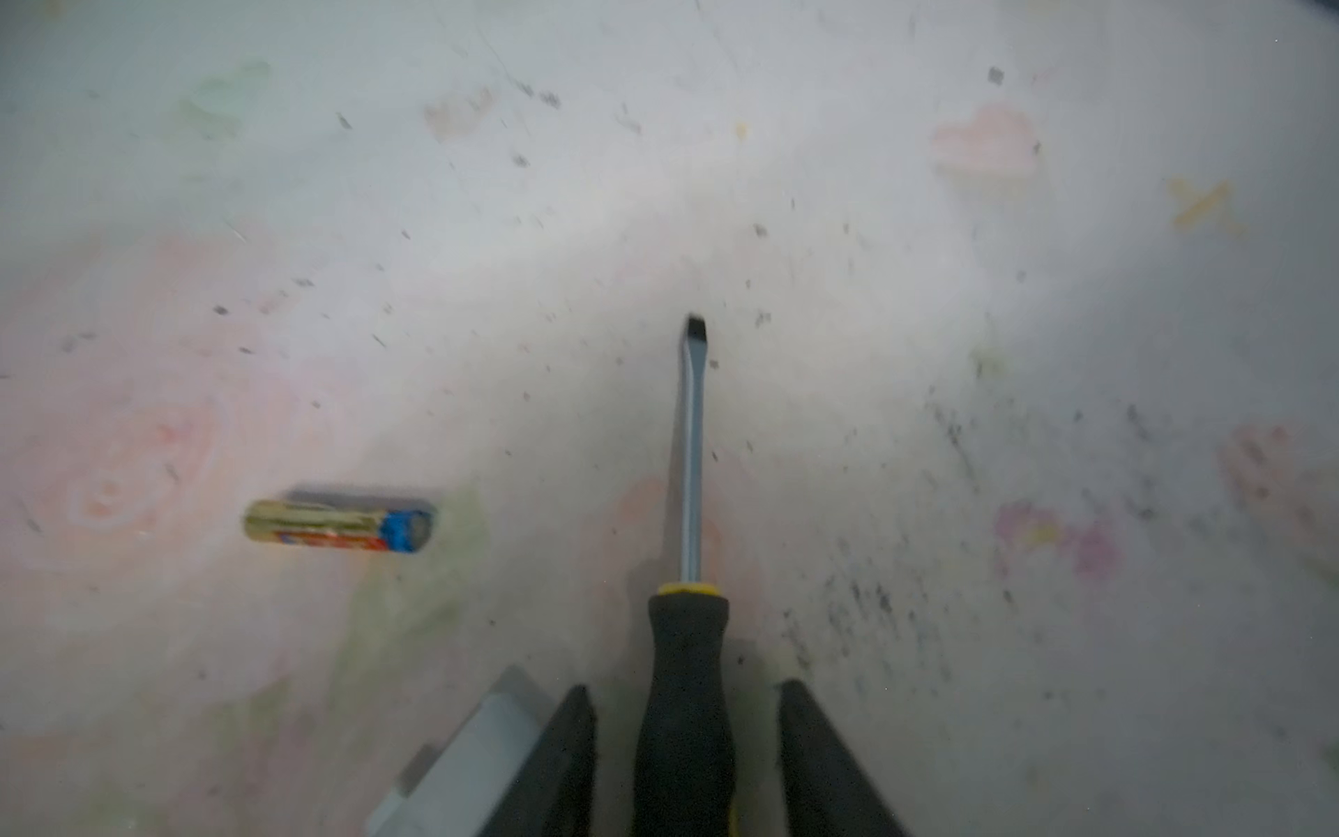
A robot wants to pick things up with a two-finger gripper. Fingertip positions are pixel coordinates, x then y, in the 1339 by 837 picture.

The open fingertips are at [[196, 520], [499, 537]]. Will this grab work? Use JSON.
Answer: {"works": true}

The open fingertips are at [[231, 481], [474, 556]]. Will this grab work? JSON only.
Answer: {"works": true}

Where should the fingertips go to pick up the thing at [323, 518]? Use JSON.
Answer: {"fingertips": [[322, 598], [365, 465]]}

